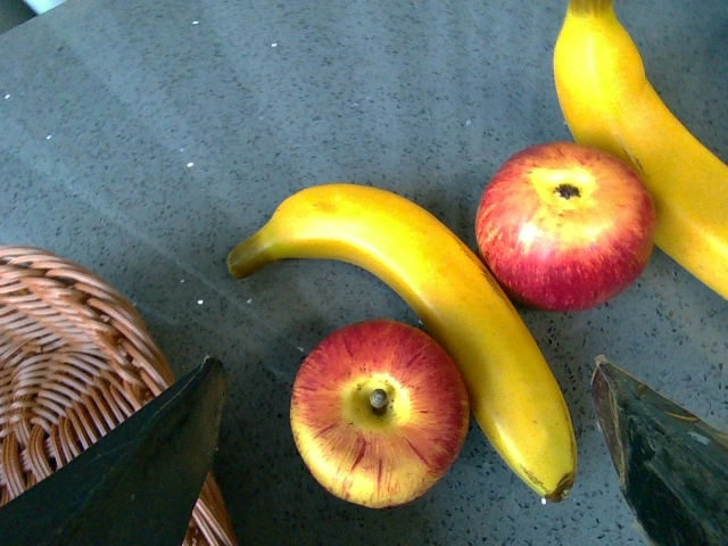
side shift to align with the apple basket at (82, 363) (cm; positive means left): 16
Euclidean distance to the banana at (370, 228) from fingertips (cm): 12
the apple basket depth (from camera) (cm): 24
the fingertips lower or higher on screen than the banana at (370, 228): lower
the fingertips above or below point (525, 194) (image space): below
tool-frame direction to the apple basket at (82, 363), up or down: down
